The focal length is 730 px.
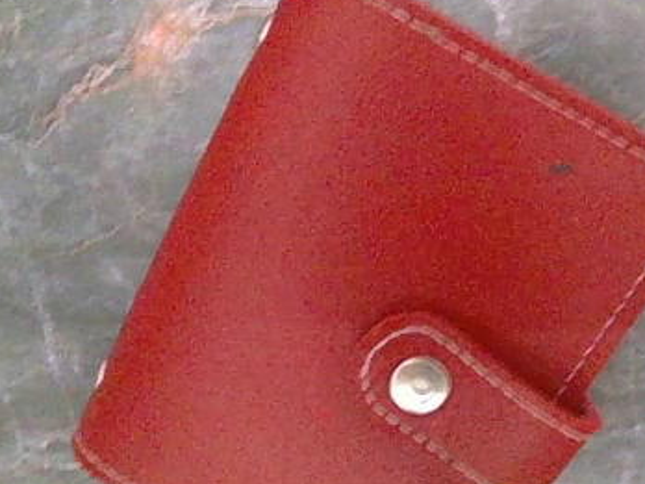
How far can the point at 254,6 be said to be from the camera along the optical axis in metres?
0.133

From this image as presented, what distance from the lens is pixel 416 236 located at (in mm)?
116

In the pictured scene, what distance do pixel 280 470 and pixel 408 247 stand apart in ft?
0.158

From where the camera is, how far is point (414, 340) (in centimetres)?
11.6

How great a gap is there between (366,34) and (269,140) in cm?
2.3

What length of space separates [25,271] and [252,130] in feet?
0.227

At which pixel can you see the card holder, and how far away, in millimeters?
[382,310], 120 millimeters

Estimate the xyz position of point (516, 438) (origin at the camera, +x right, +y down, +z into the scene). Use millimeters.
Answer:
(32, 32, 115)

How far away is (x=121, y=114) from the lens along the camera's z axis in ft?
0.478

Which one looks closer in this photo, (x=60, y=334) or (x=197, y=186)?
(x=197, y=186)

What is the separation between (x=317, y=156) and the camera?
4.60 inches

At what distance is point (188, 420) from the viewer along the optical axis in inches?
5.33

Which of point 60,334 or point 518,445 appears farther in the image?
point 60,334

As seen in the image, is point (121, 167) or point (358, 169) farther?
point (121, 167)

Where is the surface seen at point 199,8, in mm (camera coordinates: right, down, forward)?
(-22, -43, 137)

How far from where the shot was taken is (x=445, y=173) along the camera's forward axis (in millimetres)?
112

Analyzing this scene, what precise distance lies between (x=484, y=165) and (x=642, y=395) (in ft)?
0.175

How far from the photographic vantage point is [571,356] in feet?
0.379
